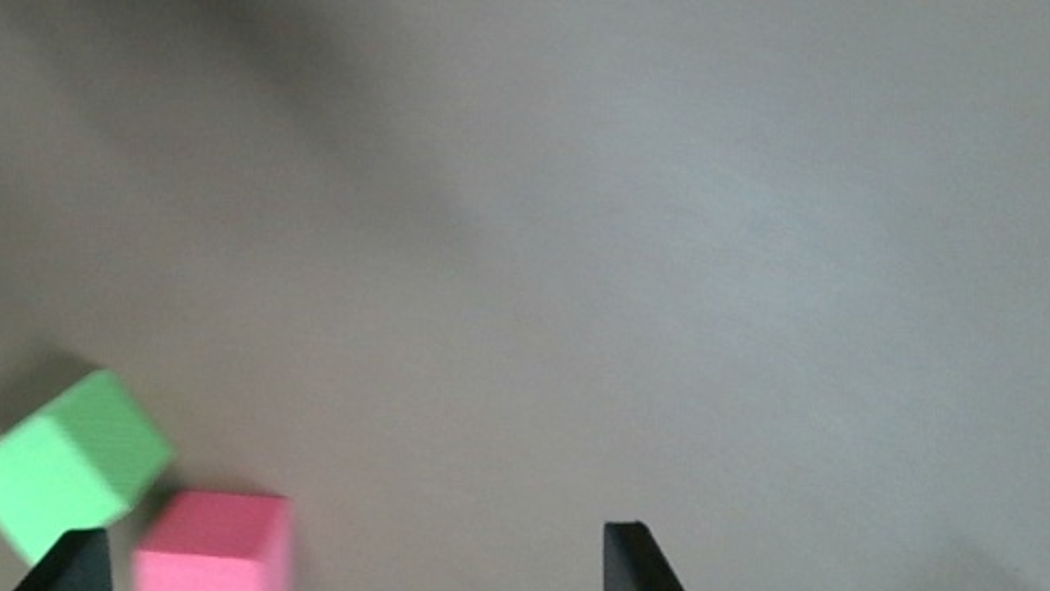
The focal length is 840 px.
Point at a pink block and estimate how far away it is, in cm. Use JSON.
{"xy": [215, 570], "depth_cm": 39.4}
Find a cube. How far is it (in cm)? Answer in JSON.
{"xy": [70, 468], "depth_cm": 38.7}
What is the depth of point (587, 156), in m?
0.399
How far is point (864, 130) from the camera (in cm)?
38.5
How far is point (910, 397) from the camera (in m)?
0.406
